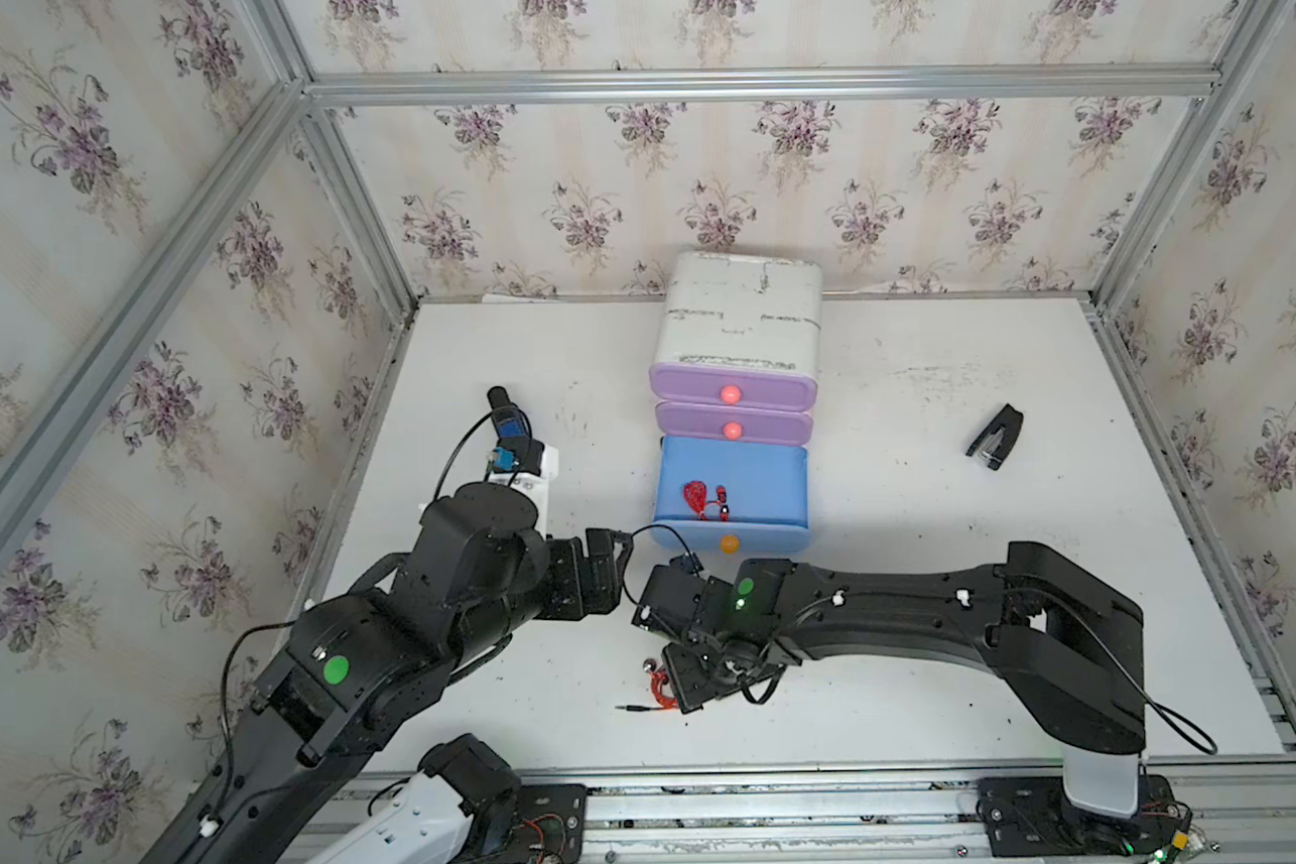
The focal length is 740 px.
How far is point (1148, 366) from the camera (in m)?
1.183
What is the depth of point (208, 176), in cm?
80.1
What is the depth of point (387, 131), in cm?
103.1
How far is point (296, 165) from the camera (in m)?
0.987
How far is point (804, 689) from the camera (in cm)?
84.0
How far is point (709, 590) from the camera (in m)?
0.655
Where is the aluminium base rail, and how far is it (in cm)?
(1276, 820), 76.5 cm
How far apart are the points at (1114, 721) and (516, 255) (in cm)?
103.1
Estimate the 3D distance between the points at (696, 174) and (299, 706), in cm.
85.3
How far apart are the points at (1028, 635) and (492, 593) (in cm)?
34.4
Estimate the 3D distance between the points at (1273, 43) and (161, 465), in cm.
135.6
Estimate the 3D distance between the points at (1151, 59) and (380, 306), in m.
1.193
